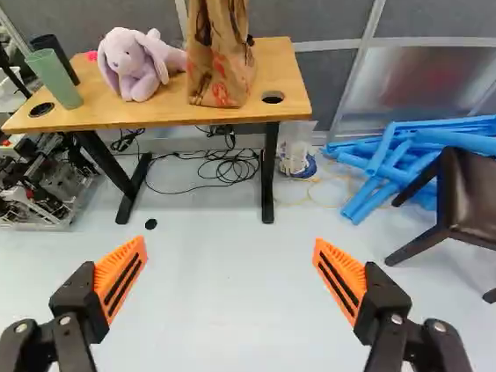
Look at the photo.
(1) What does the lilac plush rabbit measure across? A rough figure will do.
Solution: 244 millimeters
(2) what depth is the lilac plush rabbit at
A rough figure will do.
Solution: 652 millimeters
(3) If you measured from the camera, would the table or the brown paper bag be closer?
Solution: The brown paper bag
